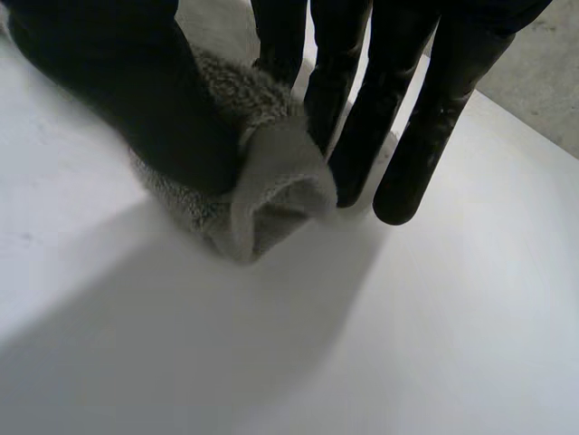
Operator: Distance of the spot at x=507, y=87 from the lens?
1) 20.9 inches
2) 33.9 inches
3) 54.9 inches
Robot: 1
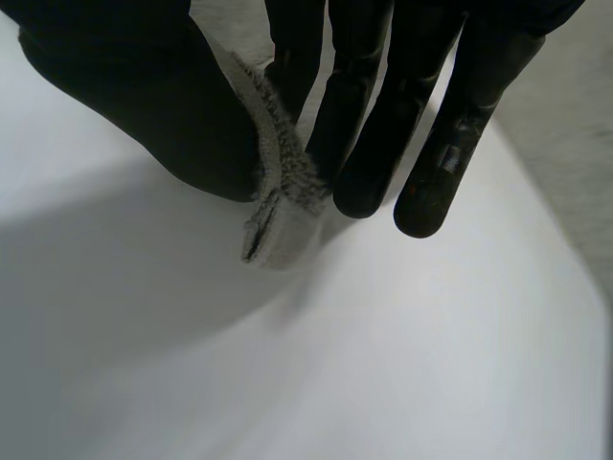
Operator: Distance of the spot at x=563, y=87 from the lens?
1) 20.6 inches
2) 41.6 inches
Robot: 1
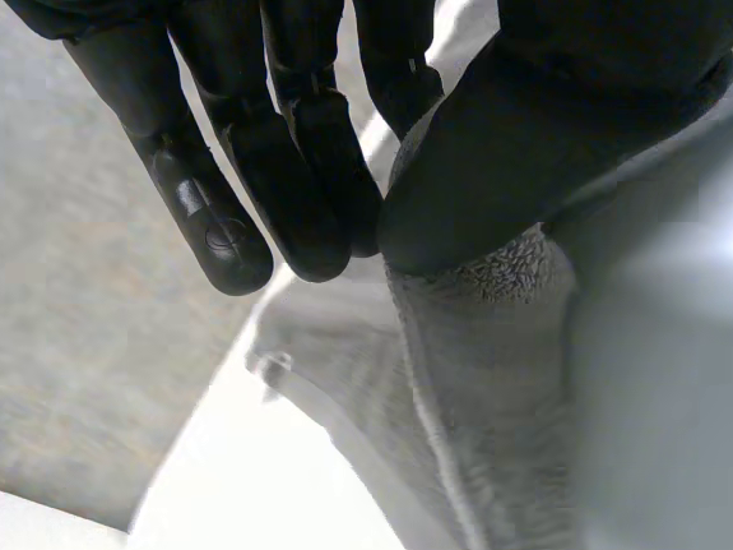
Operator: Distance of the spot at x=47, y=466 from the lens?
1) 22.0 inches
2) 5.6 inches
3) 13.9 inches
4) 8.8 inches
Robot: 1
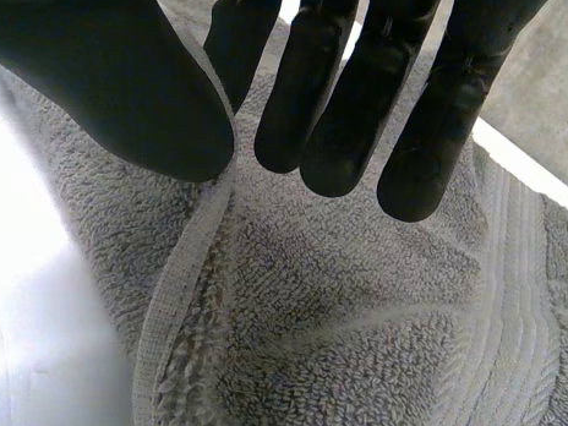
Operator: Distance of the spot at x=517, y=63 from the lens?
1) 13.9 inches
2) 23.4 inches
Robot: 2
